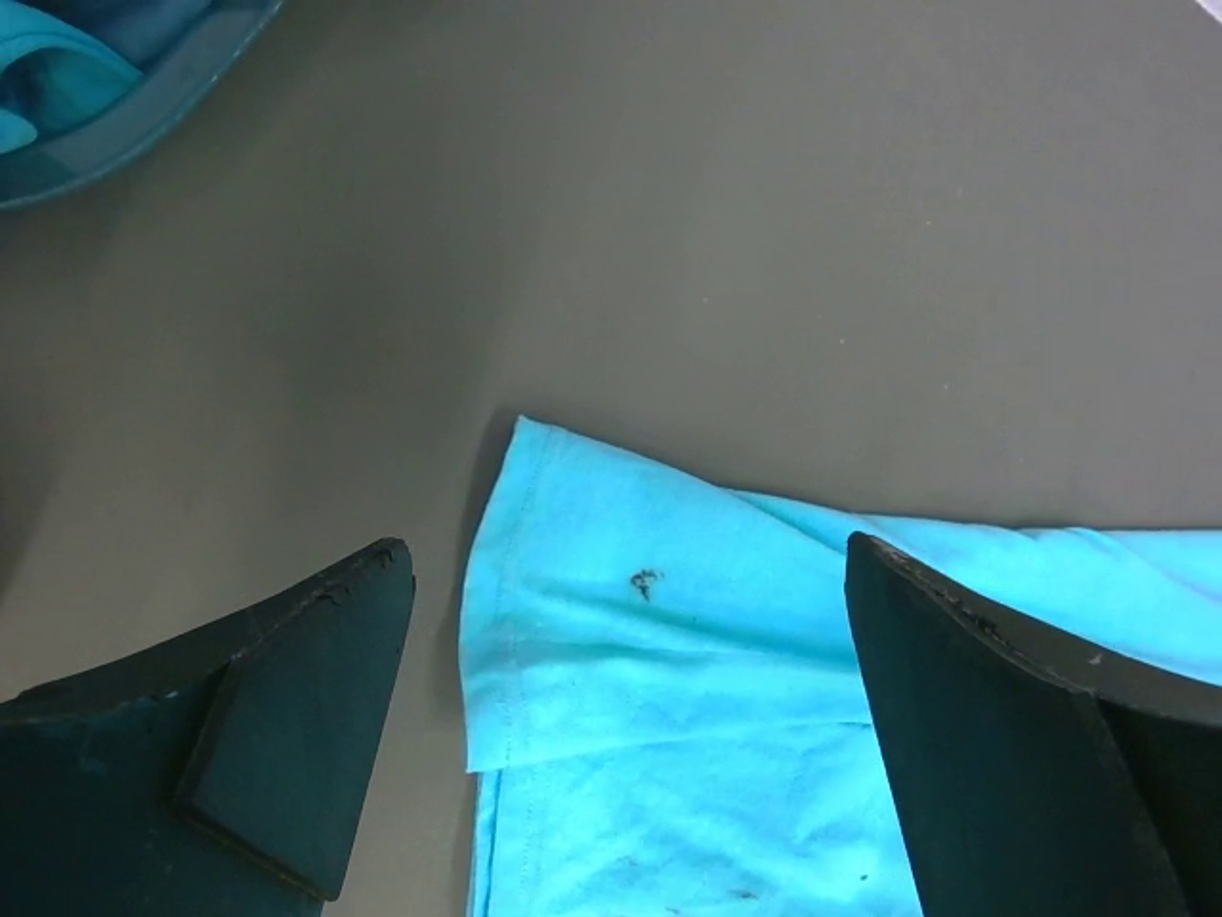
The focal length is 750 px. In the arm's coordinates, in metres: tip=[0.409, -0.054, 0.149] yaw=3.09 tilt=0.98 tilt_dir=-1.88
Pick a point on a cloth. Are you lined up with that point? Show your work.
Cloth: at (673, 749)
Where the gripper would land if lowered vertically: (508, 534)
Gap right in the image ≈ 0.065 m
Gap up in the image ≈ -0.084 m
Image right, in the arm's axes = (cos(yaw), sin(yaw)) = (cos(3.09), sin(3.09)) = (-0.999, 0.052)
Image up, in the arm's axes = (-sin(yaw), cos(yaw)) = (-0.052, -0.999)
Move = gap right · image right + gap up · image up = 0.065 · (-0.999, 0.052) + (-0.084) · (-0.052, -0.999) = (-0.061, 0.087) m
Target = tip + move = (0.409, -0.054) + (-0.061, 0.087) = (0.348, 0.033) m
Length of the move = √((-0.061)² + 0.087²) = 0.106 m
Lined up (within 0.02 m)? 0.106 ≥ 0.02, so no
